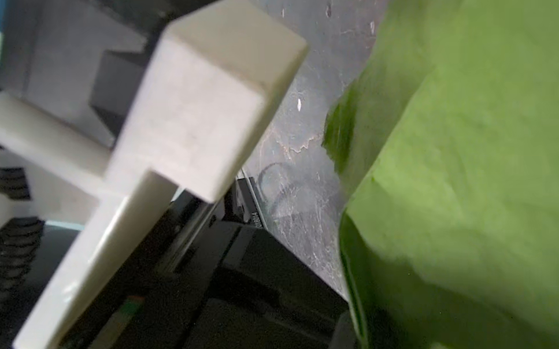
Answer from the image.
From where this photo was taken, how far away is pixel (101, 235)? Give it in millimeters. 89 mm
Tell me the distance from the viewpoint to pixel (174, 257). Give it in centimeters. 13.2 cm
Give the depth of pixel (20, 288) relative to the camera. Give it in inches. 5.1 in
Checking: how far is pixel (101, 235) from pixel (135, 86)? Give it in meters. 0.031 m
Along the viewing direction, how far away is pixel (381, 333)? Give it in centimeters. 8.5 cm
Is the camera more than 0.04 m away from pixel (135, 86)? yes
